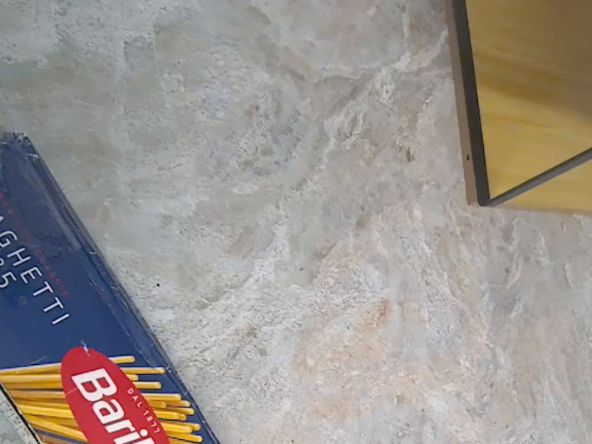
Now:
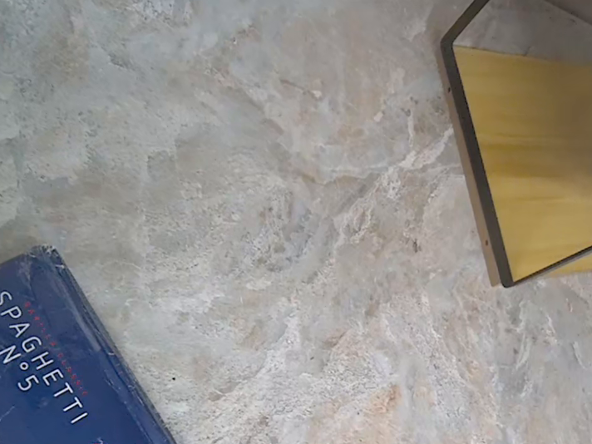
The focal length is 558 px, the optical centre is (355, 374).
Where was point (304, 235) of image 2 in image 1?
[293, 138]
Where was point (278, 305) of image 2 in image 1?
[266, 212]
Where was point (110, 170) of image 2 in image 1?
[83, 54]
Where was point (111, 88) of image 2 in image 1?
out of view
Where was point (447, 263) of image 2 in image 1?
[441, 175]
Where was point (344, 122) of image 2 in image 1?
[336, 17]
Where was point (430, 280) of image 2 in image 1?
[423, 192]
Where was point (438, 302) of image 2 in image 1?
[431, 216]
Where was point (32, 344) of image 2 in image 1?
[7, 239]
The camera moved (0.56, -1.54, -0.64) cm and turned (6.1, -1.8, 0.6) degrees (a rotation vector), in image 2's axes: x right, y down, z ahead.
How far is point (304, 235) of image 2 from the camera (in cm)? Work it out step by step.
Match in image 1: (293, 138)
Lens distortion: small, but non-square pixels can throw off triangulation
Estimated depth ≈ 40.7 cm
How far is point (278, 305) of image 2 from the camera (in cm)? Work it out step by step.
Match in image 1: (266, 212)
Lens distortion: small, but non-square pixels can throw off triangulation
Estimated depth ≈ 38.7 cm
